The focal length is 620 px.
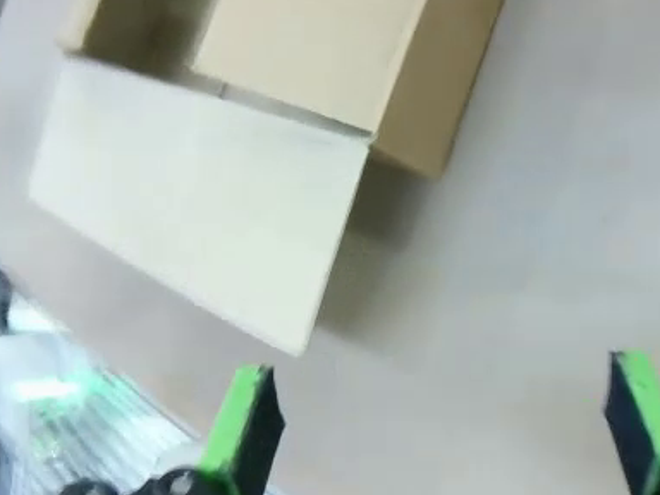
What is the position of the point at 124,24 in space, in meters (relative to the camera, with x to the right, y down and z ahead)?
(-0.198, -0.203, 0.541)

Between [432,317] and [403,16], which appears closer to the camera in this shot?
[403,16]

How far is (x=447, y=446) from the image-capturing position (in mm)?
406

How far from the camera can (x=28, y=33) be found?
0.75m

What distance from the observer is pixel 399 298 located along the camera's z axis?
0.43 metres

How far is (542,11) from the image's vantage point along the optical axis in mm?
388

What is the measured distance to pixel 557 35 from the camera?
382 millimetres

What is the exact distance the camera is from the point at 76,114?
0.50m

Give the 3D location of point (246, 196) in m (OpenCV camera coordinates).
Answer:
(-0.052, -0.031, 0.385)

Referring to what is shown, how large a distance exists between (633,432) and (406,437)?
0.33m

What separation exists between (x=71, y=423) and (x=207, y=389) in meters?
0.44

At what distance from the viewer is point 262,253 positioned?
0.38 metres

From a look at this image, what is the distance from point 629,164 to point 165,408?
0.45m

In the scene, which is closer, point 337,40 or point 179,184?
point 337,40

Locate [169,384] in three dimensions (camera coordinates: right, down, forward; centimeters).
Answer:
(-15.0, 12.6, 55.8)

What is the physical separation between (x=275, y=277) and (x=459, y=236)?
0.422 feet

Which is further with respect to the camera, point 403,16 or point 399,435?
point 399,435

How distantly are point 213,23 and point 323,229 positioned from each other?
0.14m

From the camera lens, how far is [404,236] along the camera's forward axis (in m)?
0.43

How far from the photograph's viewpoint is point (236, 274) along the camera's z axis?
1.268ft

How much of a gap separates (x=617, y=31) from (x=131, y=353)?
1.672 ft
